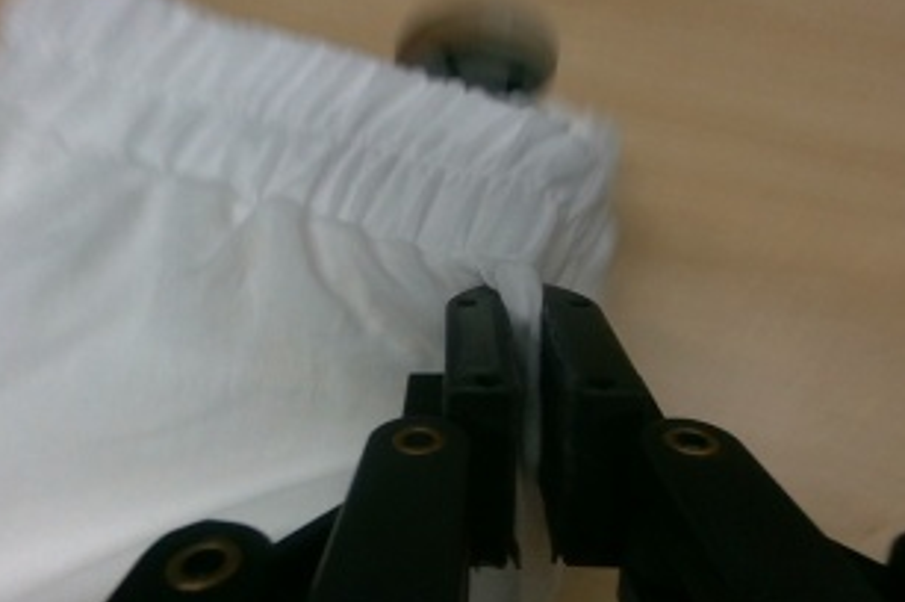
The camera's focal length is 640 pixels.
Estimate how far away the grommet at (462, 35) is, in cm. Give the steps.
True size ≈ 4.9 cm
Edges: (411, 20), (555, 63)
Size in the image = √((555 − 411)² + (63 − 20)²) = 150 px
Depth = focal length × true size ÷ size in the image = 640 × 4.9 ÷ 150 = 20.9 cm
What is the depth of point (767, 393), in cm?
15.4
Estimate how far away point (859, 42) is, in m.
0.200
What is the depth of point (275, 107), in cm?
16.6
